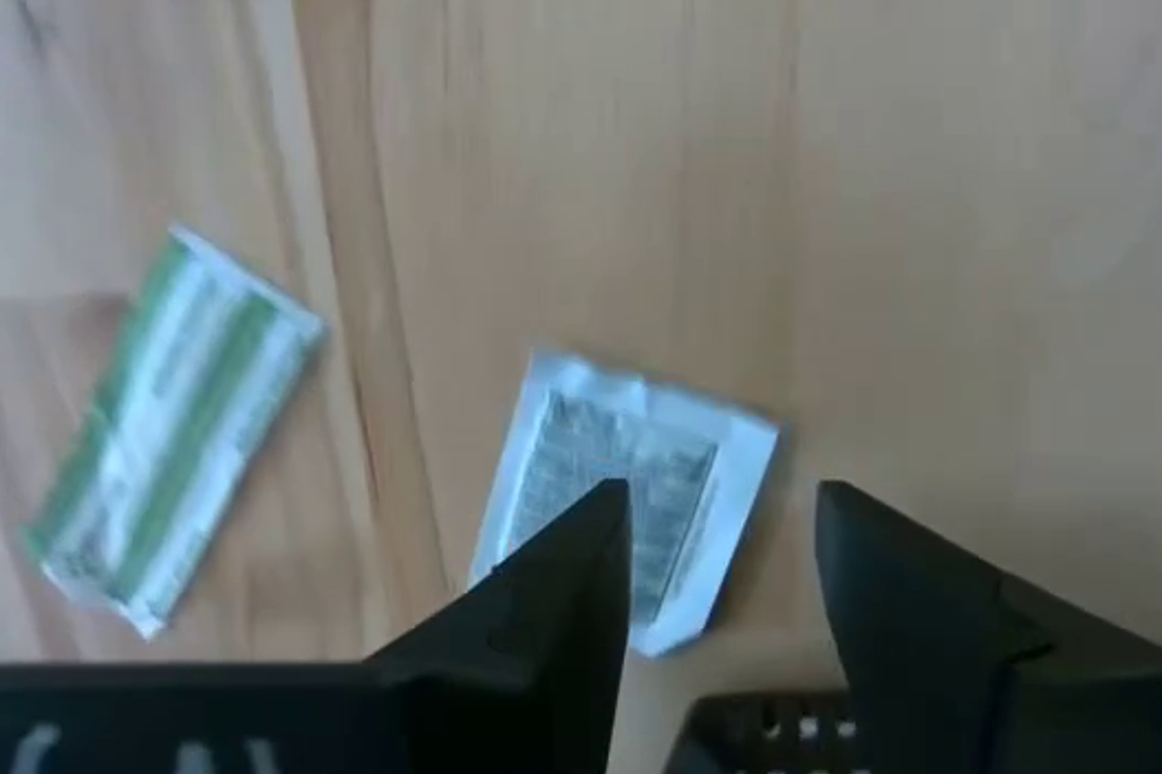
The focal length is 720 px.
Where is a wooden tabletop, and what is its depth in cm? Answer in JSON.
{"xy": [1015, 259], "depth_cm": 12.9}
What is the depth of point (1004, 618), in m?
0.065
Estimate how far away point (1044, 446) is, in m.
0.138
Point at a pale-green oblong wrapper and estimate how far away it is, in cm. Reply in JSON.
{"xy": [168, 426], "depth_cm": 15.0}
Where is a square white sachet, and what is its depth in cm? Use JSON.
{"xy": [666, 490], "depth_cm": 14.5}
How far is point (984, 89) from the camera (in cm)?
12.2
